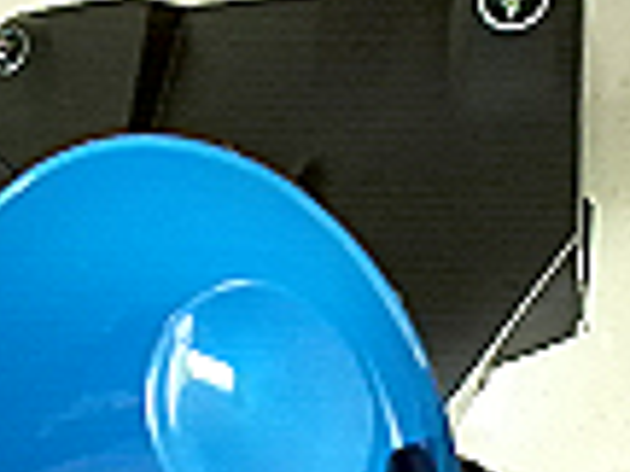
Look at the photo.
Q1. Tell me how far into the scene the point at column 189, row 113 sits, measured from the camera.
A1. 0.558 metres

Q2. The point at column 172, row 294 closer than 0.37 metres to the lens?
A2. Yes

